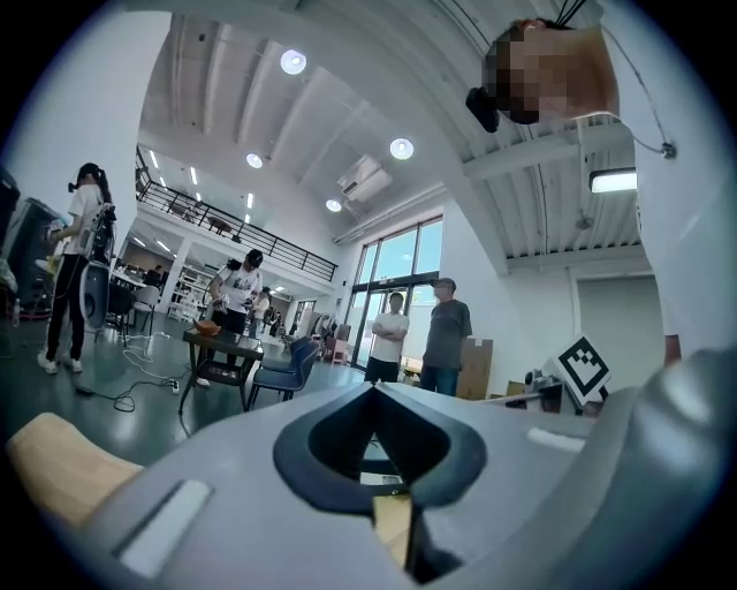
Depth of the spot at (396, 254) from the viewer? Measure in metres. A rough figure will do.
5.1 meters.
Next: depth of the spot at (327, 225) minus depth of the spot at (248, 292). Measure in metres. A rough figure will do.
4.9 meters.
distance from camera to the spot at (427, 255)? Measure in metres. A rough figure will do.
4.2 meters.
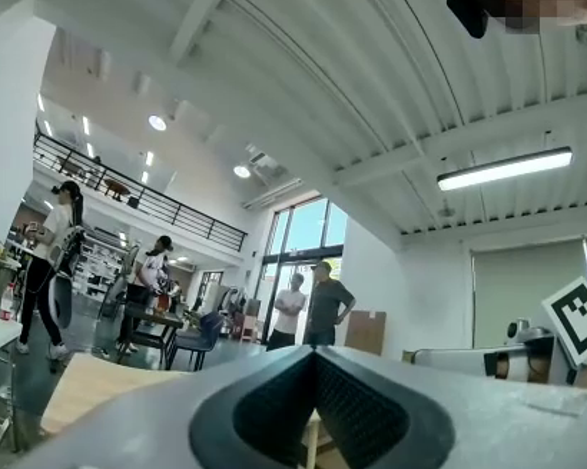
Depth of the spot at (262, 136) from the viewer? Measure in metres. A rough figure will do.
1.9 meters.
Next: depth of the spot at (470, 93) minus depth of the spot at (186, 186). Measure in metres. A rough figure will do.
-5.8 meters.
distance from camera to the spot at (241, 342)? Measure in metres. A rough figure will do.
5.4 meters.
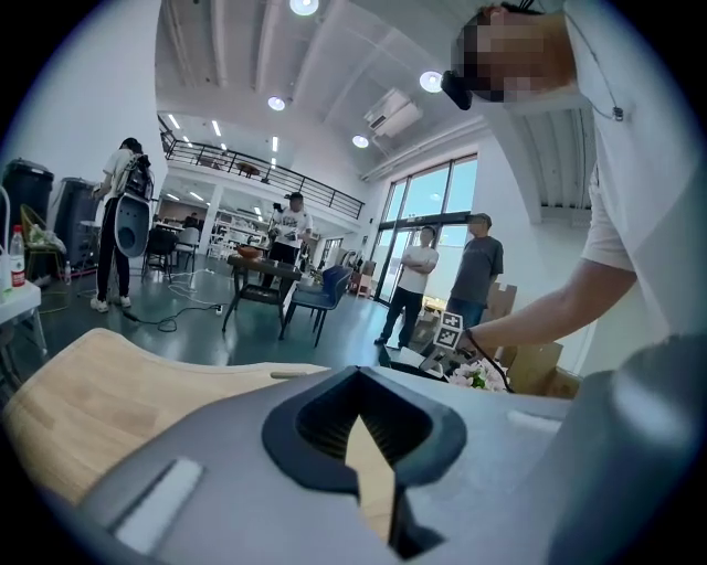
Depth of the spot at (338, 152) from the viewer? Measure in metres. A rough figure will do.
5.4 meters.
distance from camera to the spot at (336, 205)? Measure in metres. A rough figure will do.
6.0 meters.
